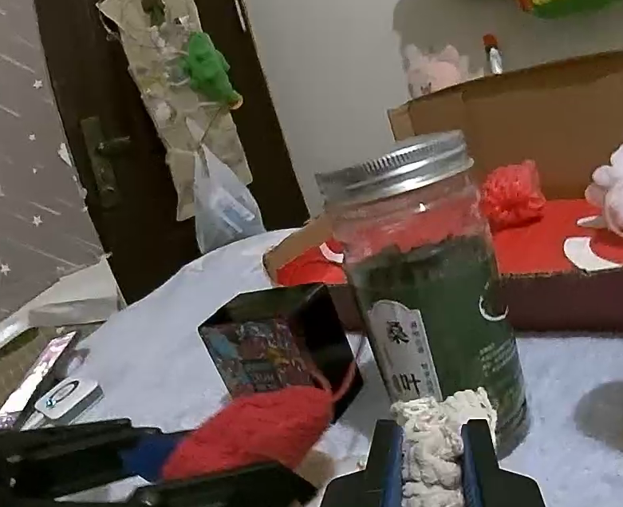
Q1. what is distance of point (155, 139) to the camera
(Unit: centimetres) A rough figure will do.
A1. approx. 141 cm

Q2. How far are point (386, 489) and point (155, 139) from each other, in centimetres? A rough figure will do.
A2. approx. 146 cm

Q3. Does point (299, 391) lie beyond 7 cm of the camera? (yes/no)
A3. yes

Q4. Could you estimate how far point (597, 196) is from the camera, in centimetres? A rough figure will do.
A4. approx. 33 cm

